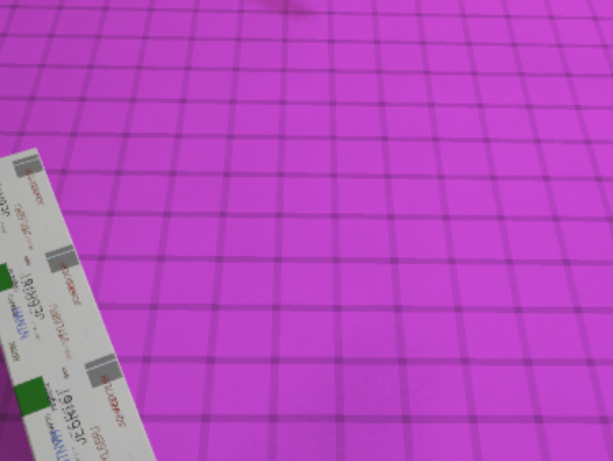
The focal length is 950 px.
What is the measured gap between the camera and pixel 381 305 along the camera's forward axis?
1.502 ft

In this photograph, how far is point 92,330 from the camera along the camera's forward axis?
0.397 metres

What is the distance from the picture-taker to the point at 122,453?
1.190 ft

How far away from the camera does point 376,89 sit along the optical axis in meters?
0.558

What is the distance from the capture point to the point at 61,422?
1.216ft
